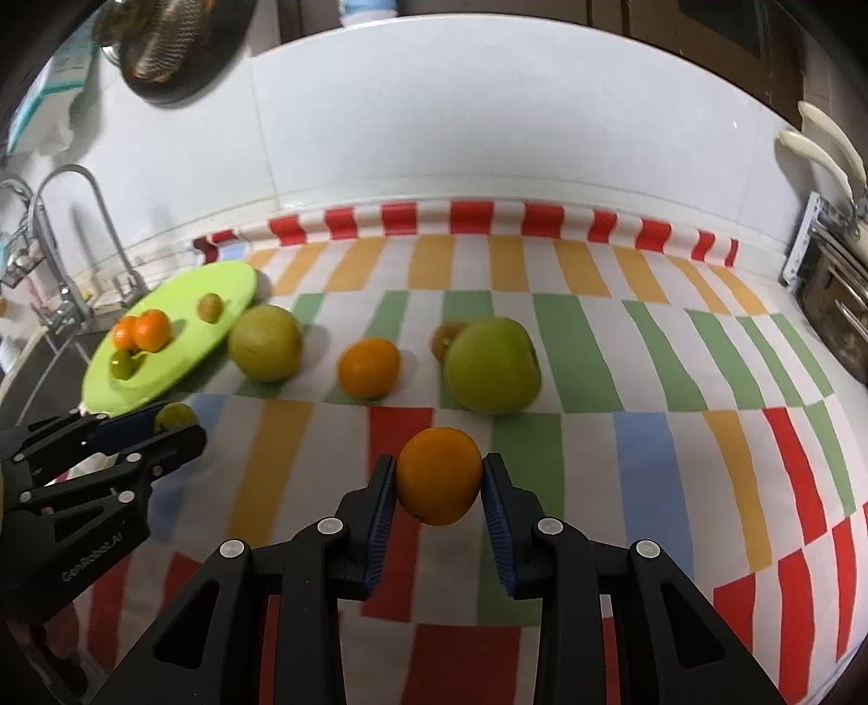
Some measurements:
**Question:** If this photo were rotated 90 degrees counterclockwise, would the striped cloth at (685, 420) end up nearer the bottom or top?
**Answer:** Top

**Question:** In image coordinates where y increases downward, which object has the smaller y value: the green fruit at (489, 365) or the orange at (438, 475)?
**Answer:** The green fruit

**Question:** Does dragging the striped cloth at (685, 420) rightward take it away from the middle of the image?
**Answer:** Yes

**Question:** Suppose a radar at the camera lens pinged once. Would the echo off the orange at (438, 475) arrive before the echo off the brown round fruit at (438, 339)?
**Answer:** Yes

